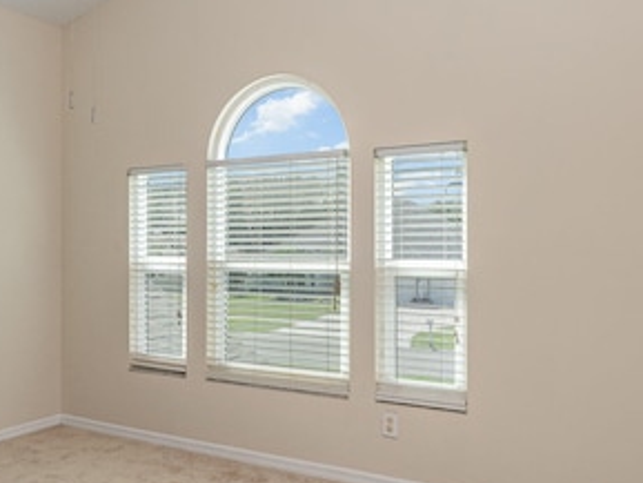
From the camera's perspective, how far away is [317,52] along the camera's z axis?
3824 mm

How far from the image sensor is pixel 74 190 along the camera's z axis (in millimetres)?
4752

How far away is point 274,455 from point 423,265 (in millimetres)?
1442

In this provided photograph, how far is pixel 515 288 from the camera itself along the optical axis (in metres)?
3.31

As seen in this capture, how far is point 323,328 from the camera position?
3.87m

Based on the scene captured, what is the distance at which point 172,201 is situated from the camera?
173 inches

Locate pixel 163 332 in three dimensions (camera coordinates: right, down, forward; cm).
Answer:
(-106, 61, 444)

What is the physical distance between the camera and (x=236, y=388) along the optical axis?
4099 mm

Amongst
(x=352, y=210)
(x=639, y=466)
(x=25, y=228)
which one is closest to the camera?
(x=639, y=466)

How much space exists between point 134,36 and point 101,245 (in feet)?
4.72

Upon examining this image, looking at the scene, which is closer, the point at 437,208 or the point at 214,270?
the point at 437,208

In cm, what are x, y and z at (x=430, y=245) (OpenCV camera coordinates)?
(56, 2, 355)

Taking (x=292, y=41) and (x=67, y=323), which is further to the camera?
(x=67, y=323)

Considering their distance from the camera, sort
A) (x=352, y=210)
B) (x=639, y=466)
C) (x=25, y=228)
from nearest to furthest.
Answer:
(x=639, y=466), (x=352, y=210), (x=25, y=228)

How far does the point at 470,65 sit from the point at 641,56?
755 mm

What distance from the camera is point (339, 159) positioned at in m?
3.80

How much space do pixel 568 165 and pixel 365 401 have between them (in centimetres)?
160

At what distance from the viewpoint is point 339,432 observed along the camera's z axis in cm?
378

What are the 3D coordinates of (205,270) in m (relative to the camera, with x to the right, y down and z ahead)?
(-0.74, 0.18, 4.24)

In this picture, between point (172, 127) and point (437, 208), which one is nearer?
point (437, 208)

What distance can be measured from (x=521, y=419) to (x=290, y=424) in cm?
131

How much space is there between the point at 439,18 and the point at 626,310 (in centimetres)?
167

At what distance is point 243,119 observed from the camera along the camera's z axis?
13.9 feet
